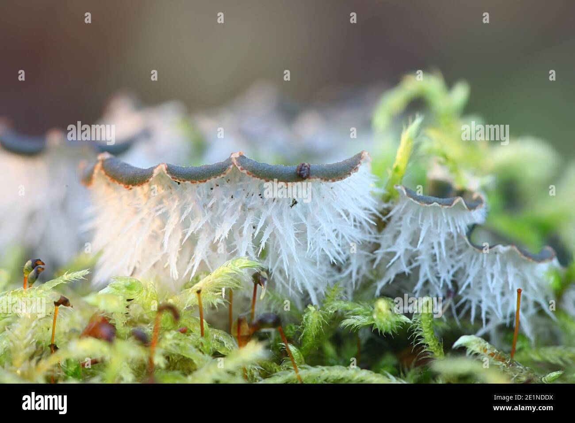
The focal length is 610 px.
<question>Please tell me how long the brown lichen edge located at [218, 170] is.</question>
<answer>My estimate is 0.026 m.</answer>
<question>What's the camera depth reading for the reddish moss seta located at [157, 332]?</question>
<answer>It's about 0.055 m away.</answer>
